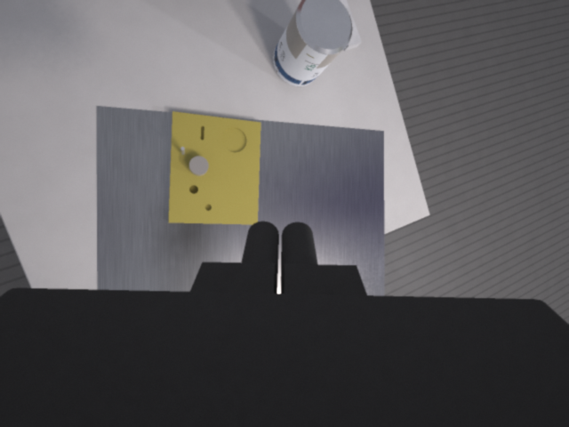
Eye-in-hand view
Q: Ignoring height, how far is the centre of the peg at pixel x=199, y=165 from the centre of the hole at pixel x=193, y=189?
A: about 3.1 cm
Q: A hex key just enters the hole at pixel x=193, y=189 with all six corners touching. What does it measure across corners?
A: about 1.2 cm
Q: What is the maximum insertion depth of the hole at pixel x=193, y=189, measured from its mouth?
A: about 1.1 cm
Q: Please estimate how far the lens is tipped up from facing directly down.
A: about 18 degrees
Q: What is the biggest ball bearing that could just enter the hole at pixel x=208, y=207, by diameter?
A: about 0.9 cm
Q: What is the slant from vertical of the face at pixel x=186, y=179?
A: about 90 degrees
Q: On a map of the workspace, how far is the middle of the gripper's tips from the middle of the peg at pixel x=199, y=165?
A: about 7.7 cm
